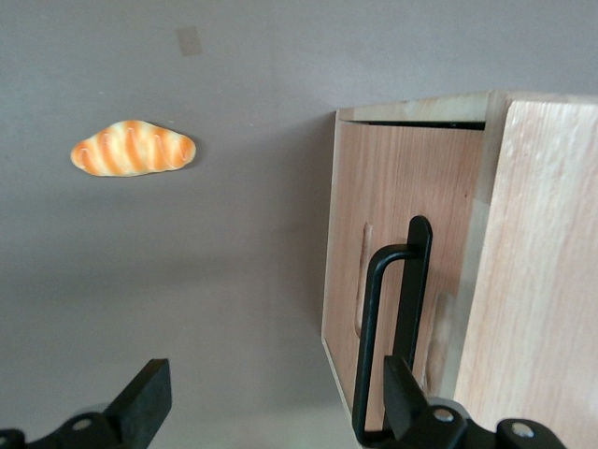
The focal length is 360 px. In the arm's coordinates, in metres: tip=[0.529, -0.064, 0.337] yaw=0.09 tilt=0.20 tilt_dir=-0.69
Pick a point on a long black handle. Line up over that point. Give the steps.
Long black handle: at (414, 253)
Spot straight below the gripper: (254, 194)
Error right in the picture ≈ 0.099 m
Error up in the picture ≈ 0.011 m, ignoring height (the point only appears below the landing spot because of the viewpoint)
Picture right, in the arm's axes = (cos(yaw), sin(yaw)) = (cos(0.09), sin(0.09)) = (0.996, 0.090)
Picture up, in the arm's axes = (-sin(yaw), cos(yaw)) = (-0.090, 0.996)
Move = error right × picture right + error up × picture up = 0.099 × (0.996, 0.090) + 0.011 × (-0.090, 0.996) = (0.098, 0.020) m
New position = tip + move = (0.529, -0.064) + (0.098, 0.020) = (0.627, -0.044) m
Length of the move = √(0.098² + 0.020²) = 0.100 m
Lined up to begin with (within 0.02 m)? 0.100 ≥ 0.02, so no
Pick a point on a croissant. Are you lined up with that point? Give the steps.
Croissant: at (132, 147)
Spot straight below the gripper: (254, 194)
Error right in the picture ≈ -0.134 m
Error up in the picture ≈ 0.068 m
Picture right, in the arm's axes = (cos(yaw), sin(yaw)) = (cos(0.09), sin(0.09)) = (0.996, 0.090)
Picture up, in the arm's axes = (-sin(yaw), cos(yaw)) = (-0.090, 0.996)
Move = error right × picture right + error up × picture up = -0.134 × (0.996, 0.090) + 0.068 × (-0.090, 0.996) = (-0.140, 0.056) m
New position = tip + move = (0.529, -0.064) + (-0.140, 0.056) = (0.389, -0.008) m
Length of the move = √((-0.140)² + 0.056²) = 0.151 m
Lined up (within 0.02 m)? 0.151 ≥ 0.02, so no
